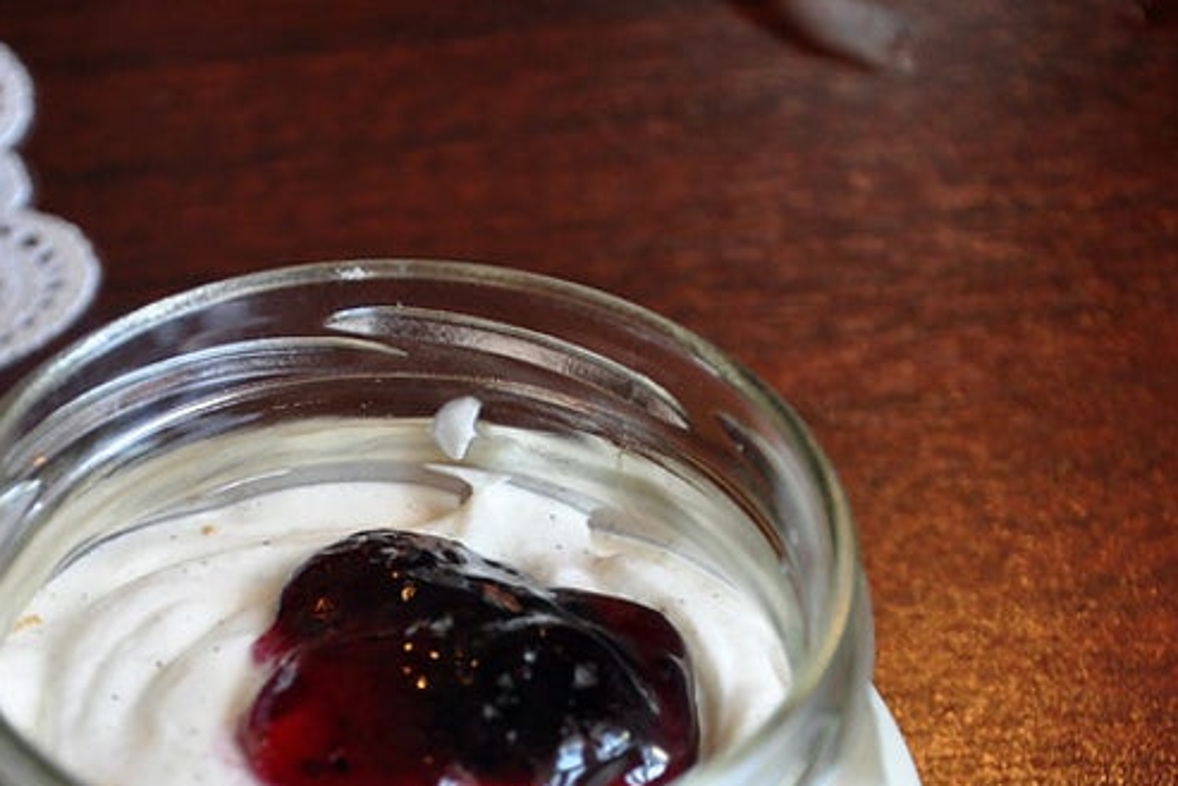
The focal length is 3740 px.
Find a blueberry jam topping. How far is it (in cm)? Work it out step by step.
Pixel: (464, 689)
Edges: (254, 655), (694, 713)
Span in the image = √((694 - 254)² + (713 - 655)²) = 444 px
True span ≈ 3.4 cm
Depth = focal length × true span / span in the image = 3740 × 3.4 / 444 = 28.6 cm
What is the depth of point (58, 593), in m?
0.310
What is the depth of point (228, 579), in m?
0.308
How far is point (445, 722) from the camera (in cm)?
28.0
